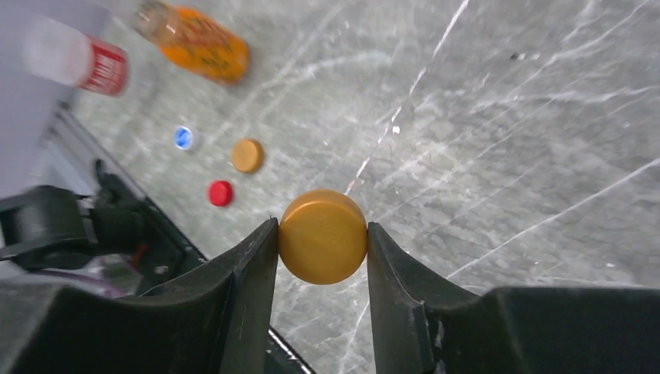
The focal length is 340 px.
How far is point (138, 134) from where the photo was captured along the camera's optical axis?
494 millimetres

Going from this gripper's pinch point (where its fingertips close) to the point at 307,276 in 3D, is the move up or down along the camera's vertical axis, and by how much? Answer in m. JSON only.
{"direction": "down", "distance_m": 0.018}

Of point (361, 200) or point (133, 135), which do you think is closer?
point (361, 200)

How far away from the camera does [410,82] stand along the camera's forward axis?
1.069 feet

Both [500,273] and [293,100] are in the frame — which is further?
[293,100]

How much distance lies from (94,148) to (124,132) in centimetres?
7.6

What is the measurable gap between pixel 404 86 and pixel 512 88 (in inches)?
3.74

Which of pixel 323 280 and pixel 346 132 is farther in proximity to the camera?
pixel 346 132

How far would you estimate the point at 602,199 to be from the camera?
25.8 cm

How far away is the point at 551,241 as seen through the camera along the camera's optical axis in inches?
10.64

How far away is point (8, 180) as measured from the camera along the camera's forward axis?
0.59 meters

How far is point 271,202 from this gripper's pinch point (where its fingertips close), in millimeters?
248

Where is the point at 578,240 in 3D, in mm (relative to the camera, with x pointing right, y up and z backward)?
(191, -43, -263)

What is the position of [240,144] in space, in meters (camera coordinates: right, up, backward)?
(-0.112, 0.048, -0.397)

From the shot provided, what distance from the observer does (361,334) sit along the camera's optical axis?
33.4cm

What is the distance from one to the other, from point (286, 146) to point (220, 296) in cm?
32.1

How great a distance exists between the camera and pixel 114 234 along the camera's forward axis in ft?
1.37

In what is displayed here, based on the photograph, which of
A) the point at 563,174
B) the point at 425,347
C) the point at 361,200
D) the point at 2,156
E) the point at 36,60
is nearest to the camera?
the point at 425,347

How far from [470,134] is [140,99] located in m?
0.46

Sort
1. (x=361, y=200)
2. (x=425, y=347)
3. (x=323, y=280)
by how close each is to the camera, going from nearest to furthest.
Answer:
(x=425, y=347) < (x=323, y=280) < (x=361, y=200)

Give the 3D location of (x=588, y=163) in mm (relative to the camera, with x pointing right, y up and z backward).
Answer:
(198, 17, -262)

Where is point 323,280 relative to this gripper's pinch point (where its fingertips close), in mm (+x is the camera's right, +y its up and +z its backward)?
(1, -20, 11)

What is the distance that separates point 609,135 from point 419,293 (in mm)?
275

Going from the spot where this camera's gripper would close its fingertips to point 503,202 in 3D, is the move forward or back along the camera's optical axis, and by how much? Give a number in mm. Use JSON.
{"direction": "forward", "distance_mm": 137}

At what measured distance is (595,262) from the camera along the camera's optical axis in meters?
0.26

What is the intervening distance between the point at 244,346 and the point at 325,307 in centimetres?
28.1

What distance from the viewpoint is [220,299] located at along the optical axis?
6.9cm
